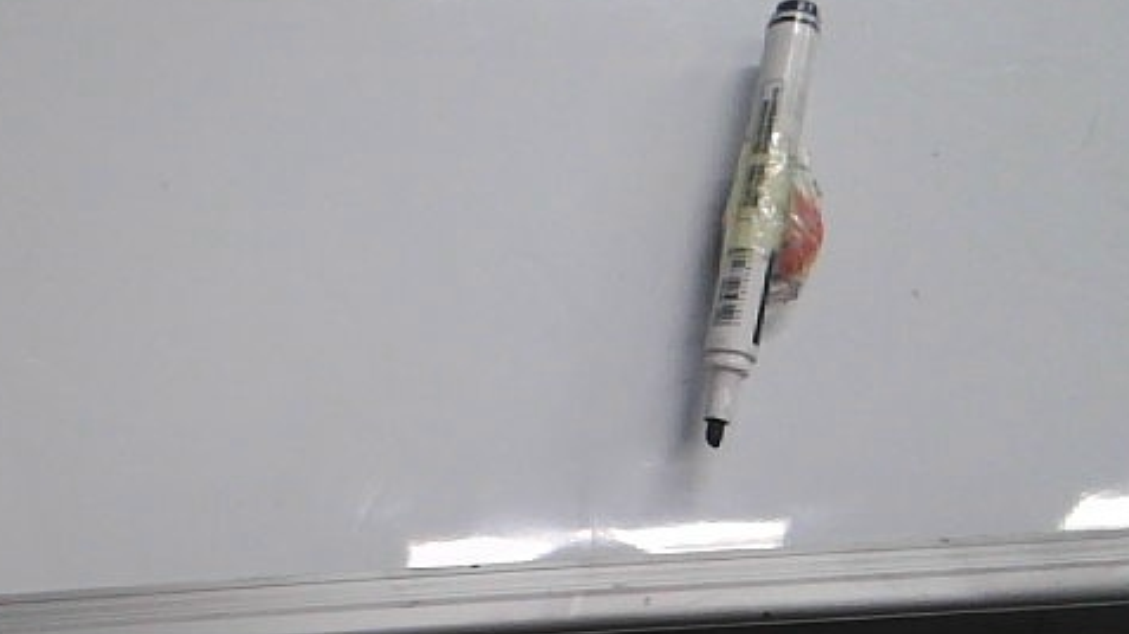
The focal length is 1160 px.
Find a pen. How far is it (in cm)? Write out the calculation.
Pixel: (758, 204)
Opposite edges: (709, 443), (802, 0)
Size in the image = √((802 − 709)² + (443 − 0)²) = 453 px
Actual size ≈ 13.3 cm
Depth = focal length × actual size ÷ size in the image = 1160 × 13.3 ÷ 453 = 34.1 cm
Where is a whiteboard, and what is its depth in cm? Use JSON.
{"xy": [117, 244], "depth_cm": 34.2}
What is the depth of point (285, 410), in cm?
33.5
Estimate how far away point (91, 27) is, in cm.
35.4
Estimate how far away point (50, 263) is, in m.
0.340
